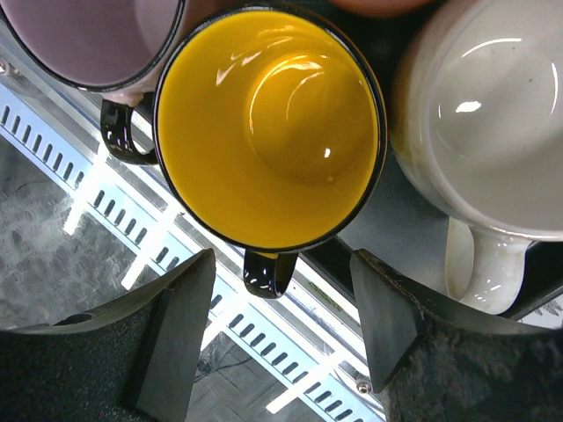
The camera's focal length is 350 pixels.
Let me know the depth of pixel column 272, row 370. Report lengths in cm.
approximately 26.8 centimeters

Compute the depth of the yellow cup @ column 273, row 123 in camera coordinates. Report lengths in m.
approximately 0.194 meters

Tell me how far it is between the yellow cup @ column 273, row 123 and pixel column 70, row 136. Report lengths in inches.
approximately 6.4 inches

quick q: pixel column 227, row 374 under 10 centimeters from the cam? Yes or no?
no

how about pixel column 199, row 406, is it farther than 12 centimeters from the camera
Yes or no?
yes

